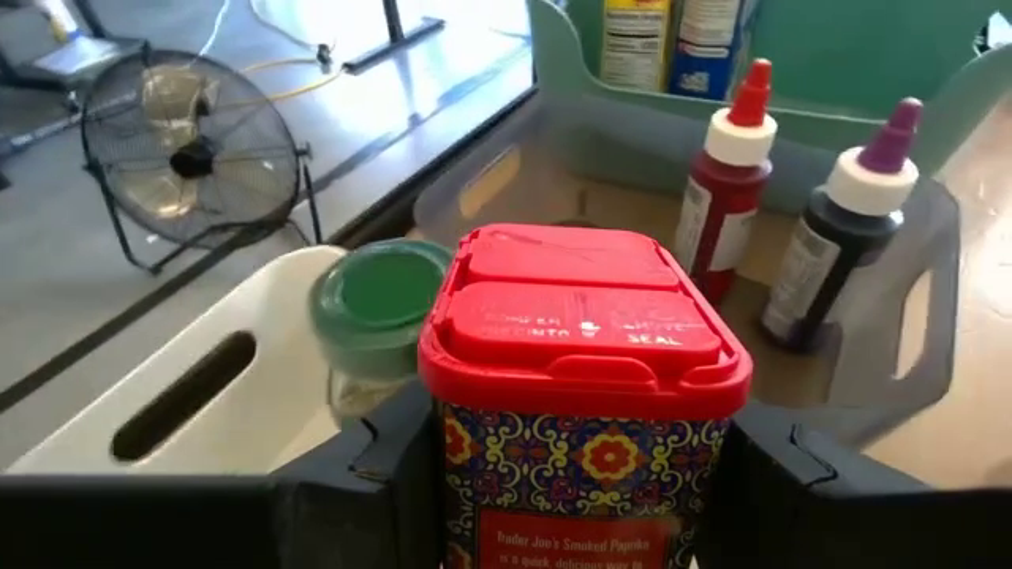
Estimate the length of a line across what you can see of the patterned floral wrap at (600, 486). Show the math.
Real span ≈ 3.7 cm
Edge pixels: (445, 486), (706, 486)
Apparent span = 706 - 445 = 261 px
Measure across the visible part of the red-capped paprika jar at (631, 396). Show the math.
Real span ≈ 4.1 cm
Edge pixels: (435, 396), (745, 396)
Apparent span = 745 - 435 = 310 px
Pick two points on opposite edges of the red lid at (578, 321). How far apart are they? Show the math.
Real span ≈ 4.4 cm
Edge pixels: (432, 313), (727, 330)
Apparent span = sqrt((727 - 432)^2 + (330 - 313)^2) = 295 px
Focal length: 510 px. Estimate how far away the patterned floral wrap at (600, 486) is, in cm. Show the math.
Depth = focal length * real span / apparent span = 510 * 3.7 / 261 = 7.2 cm
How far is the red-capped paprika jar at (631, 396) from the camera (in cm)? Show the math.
Depth = focal length * real span / apparent span = 510 * 4.1 / 310 = 6.7 cm
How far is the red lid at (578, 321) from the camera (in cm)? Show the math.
Depth = focal length * real span / apparent span = 510 * 4.4 / 295 = 7.6 cm
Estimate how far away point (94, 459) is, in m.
0.167
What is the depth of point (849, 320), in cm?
26.8
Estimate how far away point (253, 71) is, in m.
2.647
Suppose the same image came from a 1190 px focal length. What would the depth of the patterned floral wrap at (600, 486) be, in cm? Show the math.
Depth = focal length * real span / apparent span = 1190 * 3.7 / 261 = 16.9 cm
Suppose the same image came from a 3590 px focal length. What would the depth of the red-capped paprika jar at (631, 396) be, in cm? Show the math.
Depth = focal length * real span / apparent span = 3590 * 4.1 / 310 = 47.5 cm
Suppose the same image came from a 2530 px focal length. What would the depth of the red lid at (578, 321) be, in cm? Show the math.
Depth = focal length * real span / apparent span = 2530 * 4.4 / 295 = 37.7 cm
